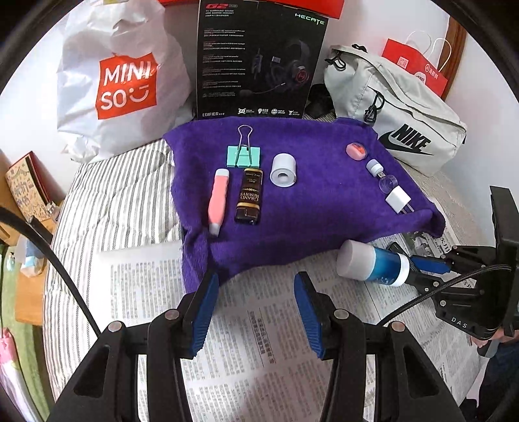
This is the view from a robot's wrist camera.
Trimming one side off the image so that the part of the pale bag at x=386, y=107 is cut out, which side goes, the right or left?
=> right
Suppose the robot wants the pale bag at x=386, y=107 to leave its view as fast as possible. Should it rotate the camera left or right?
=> left
